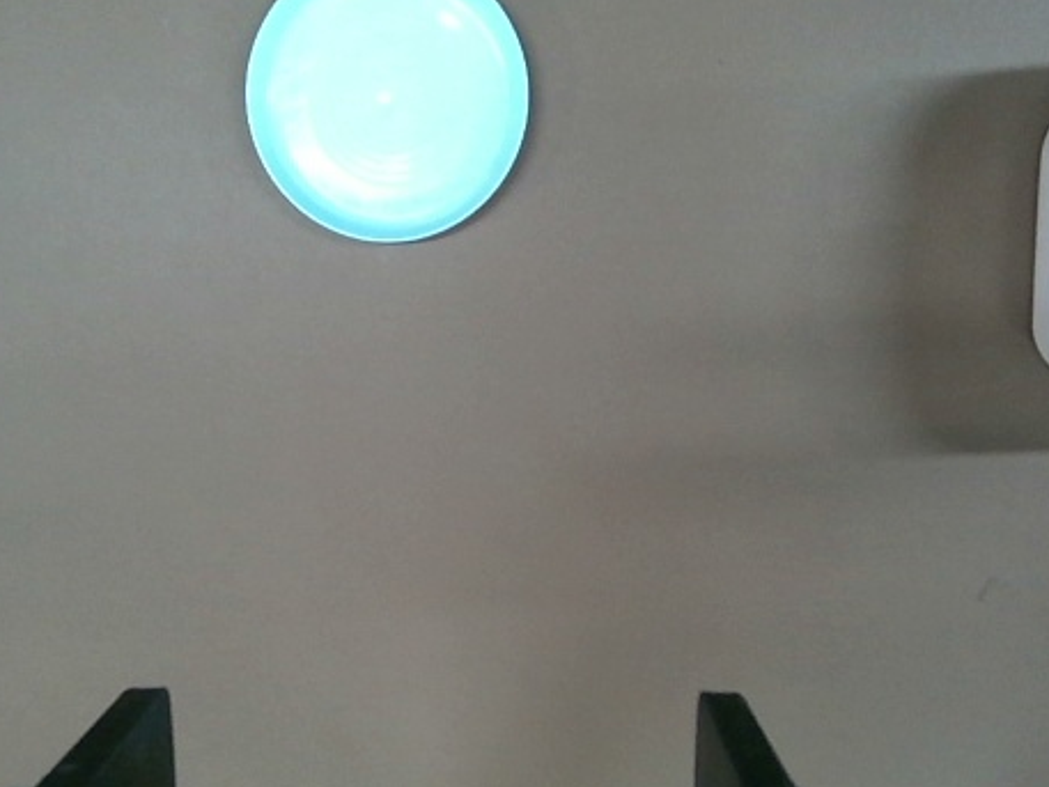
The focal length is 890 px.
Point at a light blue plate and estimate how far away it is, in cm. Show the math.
Pixel: (386, 69)
Edges: (246, 95), (526, 95)
Apparent size = 526 - 246 = 280 px
Actual size: about 18.4 cm
Distance from the camera = focal length * actual size / apparent size = 890 * 18.4 / 280 = 58.5 cm
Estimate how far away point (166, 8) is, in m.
0.589
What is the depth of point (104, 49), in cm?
59.6
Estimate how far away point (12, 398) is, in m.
0.642
